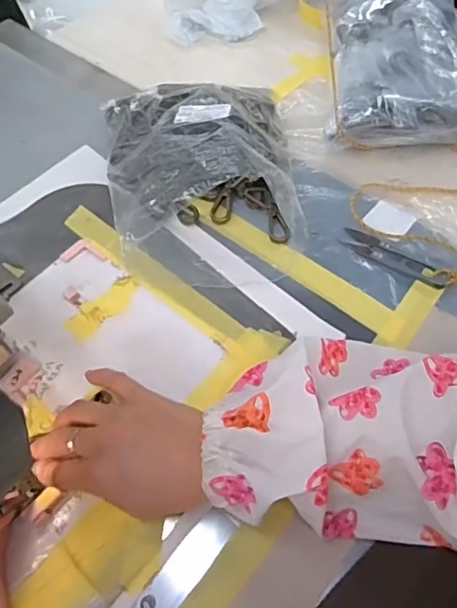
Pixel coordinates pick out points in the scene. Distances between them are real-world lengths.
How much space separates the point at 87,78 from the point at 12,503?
0.481 m

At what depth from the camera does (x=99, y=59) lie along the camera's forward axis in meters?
0.682

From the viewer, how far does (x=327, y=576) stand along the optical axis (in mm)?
353

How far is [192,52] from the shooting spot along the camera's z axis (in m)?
0.672

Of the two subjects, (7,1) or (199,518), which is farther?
(7,1)

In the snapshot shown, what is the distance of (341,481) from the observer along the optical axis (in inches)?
13.09

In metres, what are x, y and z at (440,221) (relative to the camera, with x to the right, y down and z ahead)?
(0.198, -0.078, 0.475)

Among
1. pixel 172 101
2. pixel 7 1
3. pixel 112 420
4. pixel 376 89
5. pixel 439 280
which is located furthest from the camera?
pixel 7 1

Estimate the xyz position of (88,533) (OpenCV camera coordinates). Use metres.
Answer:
(-0.088, 0.148, 0.390)

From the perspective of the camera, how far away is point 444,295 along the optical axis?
1.427ft

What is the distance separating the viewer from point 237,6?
67.4 centimetres

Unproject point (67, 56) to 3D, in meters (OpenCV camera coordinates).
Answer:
(-0.200, -0.315, 0.686)

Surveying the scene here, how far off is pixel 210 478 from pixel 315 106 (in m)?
0.433

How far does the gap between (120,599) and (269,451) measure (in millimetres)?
137

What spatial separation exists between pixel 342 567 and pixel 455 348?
0.176 m

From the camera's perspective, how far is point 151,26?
695 millimetres

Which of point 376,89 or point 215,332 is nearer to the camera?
point 215,332

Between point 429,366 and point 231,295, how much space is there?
182 mm

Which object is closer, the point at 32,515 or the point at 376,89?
the point at 32,515

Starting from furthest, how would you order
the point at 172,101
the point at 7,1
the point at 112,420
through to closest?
the point at 7,1 → the point at 172,101 → the point at 112,420

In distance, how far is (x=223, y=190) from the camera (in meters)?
0.511

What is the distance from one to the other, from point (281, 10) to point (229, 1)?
7.3cm

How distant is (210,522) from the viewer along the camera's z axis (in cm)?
38.7
